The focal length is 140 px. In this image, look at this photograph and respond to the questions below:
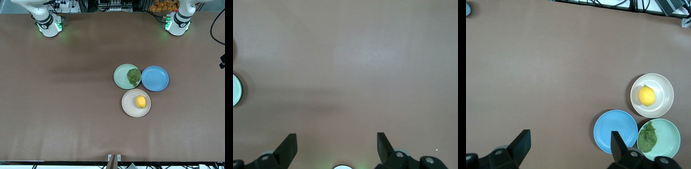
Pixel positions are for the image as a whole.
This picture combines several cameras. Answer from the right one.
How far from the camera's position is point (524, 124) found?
2.014 ft

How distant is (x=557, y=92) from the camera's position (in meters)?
0.62

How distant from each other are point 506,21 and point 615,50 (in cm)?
51.1

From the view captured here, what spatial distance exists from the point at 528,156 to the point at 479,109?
0.994 ft

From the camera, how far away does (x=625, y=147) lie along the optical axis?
11.6 cm

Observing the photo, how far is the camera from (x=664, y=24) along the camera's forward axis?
2.058 ft

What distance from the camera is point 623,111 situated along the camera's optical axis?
1.973 feet

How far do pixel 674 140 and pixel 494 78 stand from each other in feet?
2.85

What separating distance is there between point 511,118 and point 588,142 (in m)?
0.37

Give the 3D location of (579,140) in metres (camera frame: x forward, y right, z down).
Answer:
(0.621, 0.001, 0.251)

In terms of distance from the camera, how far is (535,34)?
611 millimetres

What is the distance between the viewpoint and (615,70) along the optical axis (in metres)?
0.62

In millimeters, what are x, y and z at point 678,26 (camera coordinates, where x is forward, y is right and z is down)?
(629, 460, -278)

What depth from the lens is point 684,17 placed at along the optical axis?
2.056 feet
